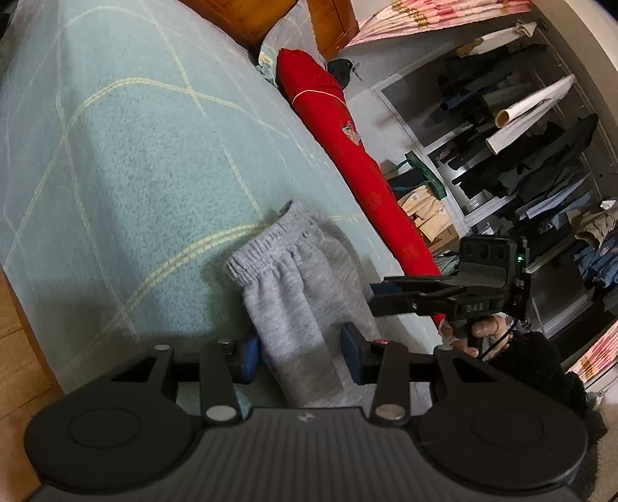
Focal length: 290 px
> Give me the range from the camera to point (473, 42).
123.0 cm
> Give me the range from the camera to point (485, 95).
154.9 cm
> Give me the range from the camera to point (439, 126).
229.8 cm
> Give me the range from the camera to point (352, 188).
85.3 cm
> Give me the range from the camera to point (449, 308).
21.7 cm
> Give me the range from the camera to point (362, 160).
85.5 cm
